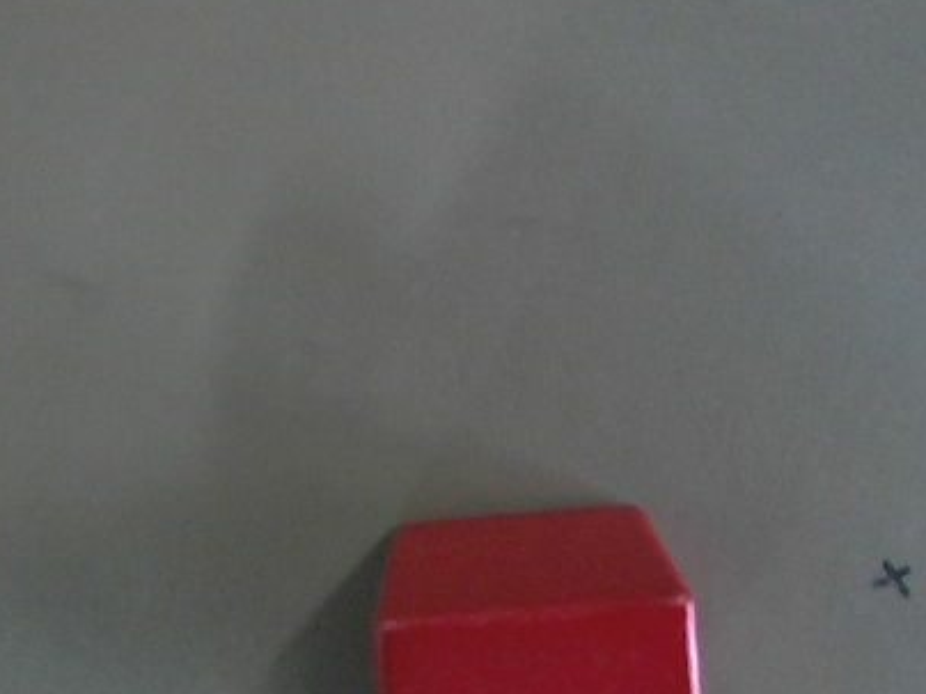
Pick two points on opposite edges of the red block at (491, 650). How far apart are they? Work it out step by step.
Actual span ≈ 4.9 cm
Edge pixels: (376, 658), (694, 638)
Apparent span = √((694 - 376)² + (658 - 638)²) = 319 px
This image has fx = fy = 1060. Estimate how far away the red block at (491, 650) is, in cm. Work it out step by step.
Distance from the camera = focal length × actual span / apparent span = 1060 × 4.9 / 319 = 16.3 cm
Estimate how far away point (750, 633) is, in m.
0.214
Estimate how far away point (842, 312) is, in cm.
21.2
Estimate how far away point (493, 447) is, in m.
0.212
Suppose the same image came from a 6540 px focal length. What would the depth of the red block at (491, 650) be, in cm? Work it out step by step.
Distance from the camera = focal length × actual span / apparent span = 6540 × 4.9 / 319 = 100.5 cm
